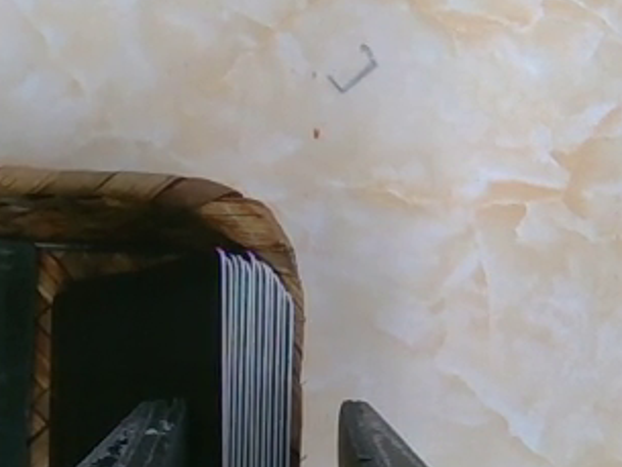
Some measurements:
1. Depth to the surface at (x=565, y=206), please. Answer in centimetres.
24.7 centimetres
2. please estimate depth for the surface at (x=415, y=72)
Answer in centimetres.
24.4 centimetres
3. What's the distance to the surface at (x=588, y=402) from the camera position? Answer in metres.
0.240 metres
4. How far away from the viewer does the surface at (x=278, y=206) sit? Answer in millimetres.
230 millimetres
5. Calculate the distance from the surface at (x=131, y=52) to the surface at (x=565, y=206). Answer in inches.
4.9 inches
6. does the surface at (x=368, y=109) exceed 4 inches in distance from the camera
Yes
